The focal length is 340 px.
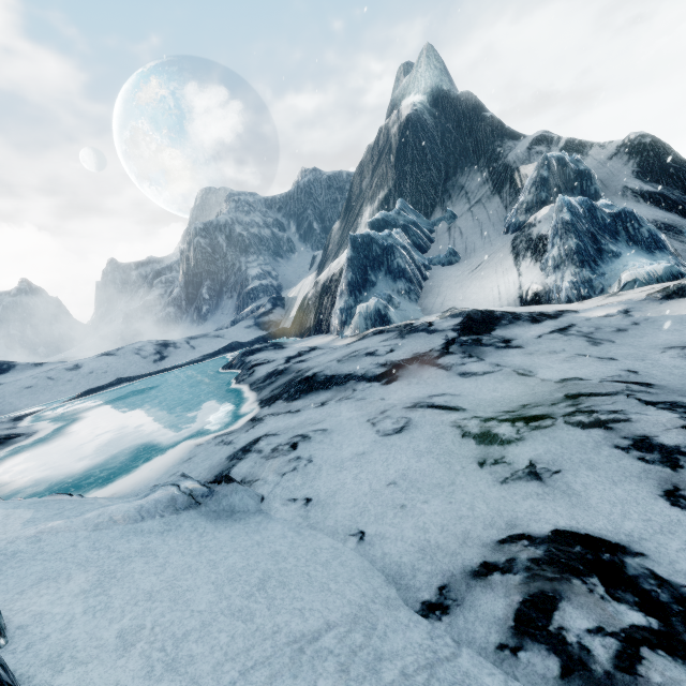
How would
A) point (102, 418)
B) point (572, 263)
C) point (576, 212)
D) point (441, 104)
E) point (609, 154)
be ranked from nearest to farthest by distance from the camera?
point (102, 418), point (572, 263), point (576, 212), point (609, 154), point (441, 104)

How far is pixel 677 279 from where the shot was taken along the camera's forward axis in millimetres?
14688

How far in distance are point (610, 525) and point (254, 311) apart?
50115 millimetres

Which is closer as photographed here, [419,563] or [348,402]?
[419,563]

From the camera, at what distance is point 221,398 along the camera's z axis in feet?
53.1

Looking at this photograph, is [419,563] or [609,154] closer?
[419,563]

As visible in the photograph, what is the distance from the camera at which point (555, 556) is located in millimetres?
3074

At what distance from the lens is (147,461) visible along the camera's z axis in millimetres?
9922

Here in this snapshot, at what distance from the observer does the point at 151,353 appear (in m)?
35.3

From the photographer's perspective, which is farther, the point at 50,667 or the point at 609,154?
the point at 609,154

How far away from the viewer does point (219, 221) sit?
227 ft

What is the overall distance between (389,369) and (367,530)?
7102 millimetres

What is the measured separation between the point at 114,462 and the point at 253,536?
29.5 ft

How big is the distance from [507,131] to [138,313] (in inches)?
2679

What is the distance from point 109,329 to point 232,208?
36211 millimetres

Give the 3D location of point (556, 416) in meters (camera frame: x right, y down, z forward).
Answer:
(3.46, 1.19, 5.55)

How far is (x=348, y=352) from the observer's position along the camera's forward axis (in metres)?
15.3

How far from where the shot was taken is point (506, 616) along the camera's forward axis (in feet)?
8.68

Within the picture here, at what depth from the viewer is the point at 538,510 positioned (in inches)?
149

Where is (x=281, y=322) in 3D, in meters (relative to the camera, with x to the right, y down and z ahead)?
(-8.10, -2.75, 45.06)

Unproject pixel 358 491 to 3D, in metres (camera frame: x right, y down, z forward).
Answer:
(0.23, 2.22, 5.14)

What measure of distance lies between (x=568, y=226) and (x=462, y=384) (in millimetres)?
16836

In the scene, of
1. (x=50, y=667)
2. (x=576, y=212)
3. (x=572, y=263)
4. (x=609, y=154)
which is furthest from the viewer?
(x=609, y=154)
